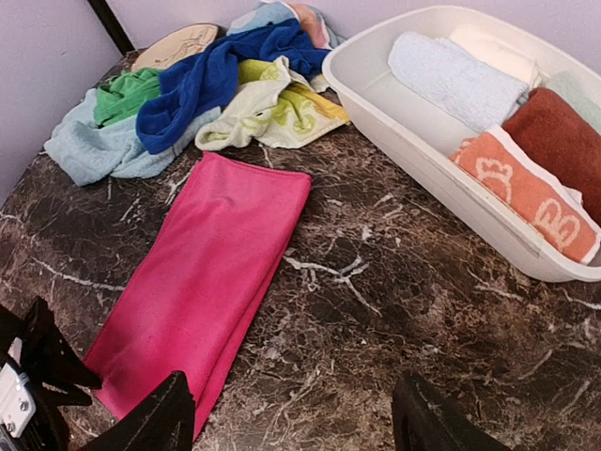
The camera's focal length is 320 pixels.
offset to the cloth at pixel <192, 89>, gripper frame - left: 12.4 cm, up: 8.4 cm and forward: 33.8 cm
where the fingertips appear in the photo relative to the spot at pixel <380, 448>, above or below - above
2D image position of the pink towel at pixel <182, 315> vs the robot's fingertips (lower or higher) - higher
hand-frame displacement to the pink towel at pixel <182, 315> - left: 10.1 cm, down: 10.6 cm and forward: 15.3 cm
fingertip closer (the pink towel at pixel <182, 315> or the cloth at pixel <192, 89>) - the pink towel
